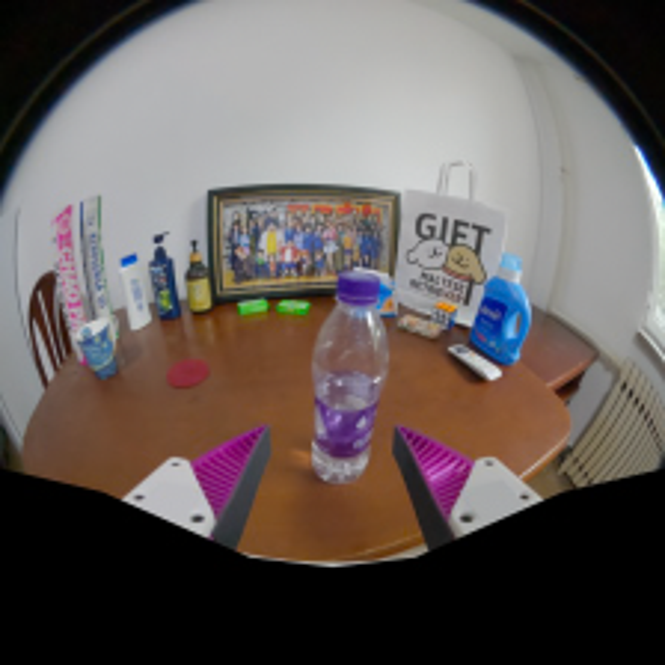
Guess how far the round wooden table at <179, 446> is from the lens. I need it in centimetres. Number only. 28.3
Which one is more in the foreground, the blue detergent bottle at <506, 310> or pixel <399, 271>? blue detergent bottle at <506, 310>
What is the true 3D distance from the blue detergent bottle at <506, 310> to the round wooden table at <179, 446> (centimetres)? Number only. 64.6
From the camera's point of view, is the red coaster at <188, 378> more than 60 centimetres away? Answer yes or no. No
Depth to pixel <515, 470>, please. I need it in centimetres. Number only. 25.5
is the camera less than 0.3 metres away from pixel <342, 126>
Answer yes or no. No
